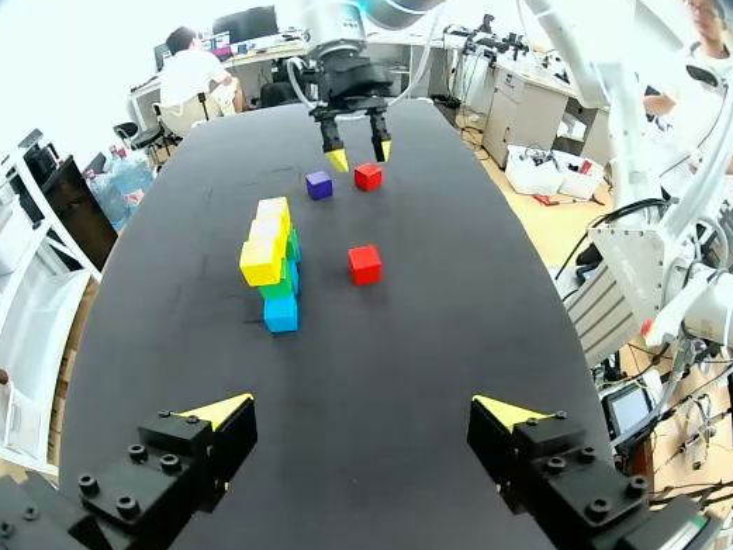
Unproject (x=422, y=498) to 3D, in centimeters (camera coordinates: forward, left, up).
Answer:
(20.4, -5.1, -19.6)

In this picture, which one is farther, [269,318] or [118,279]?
[118,279]

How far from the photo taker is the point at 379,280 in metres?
0.347

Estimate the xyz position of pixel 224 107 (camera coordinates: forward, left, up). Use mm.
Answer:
(1708, 1006, 1222)

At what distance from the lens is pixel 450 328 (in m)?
0.311

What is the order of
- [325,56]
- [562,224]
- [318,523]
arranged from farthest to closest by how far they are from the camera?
[562,224]
[325,56]
[318,523]

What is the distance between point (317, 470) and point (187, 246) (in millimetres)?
351

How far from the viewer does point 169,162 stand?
0.552 meters

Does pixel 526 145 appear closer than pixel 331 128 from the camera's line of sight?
No

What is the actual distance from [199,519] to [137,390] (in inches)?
6.52

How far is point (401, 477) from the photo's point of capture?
217 mm

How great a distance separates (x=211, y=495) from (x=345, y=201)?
0.417 metres

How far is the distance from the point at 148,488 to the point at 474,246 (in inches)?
16.05

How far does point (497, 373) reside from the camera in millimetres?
277

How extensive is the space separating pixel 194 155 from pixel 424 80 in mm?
2718

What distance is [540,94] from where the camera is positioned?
1441mm

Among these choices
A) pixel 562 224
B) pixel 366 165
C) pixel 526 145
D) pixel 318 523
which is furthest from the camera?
pixel 526 145

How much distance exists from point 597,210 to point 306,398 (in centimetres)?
252.7

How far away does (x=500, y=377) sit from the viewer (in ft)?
0.900

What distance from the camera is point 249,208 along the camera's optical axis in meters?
0.430

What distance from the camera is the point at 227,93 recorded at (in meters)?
1.734

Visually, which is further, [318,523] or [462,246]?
[462,246]

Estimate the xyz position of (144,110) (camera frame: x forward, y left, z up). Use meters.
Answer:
(1.947, 2.144, 1.661)
